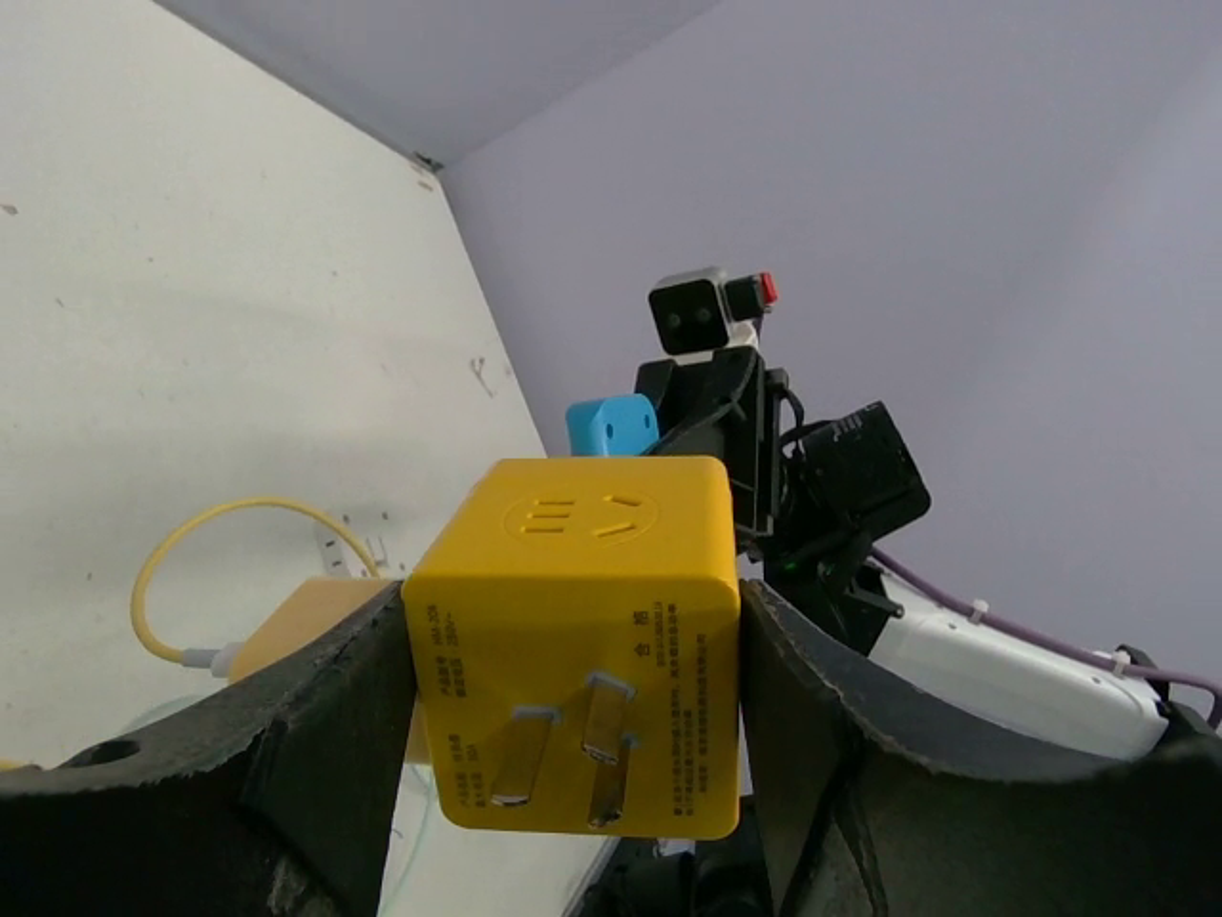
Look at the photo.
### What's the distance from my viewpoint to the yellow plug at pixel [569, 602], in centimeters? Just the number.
12.5

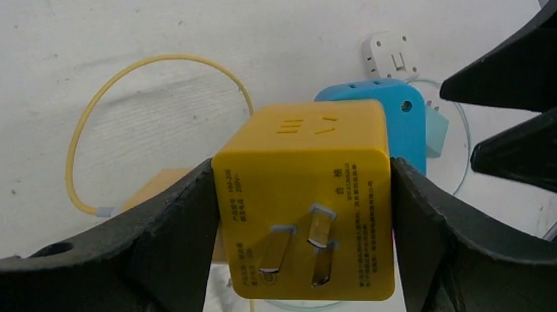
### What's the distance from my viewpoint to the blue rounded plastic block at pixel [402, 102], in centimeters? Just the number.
19.4

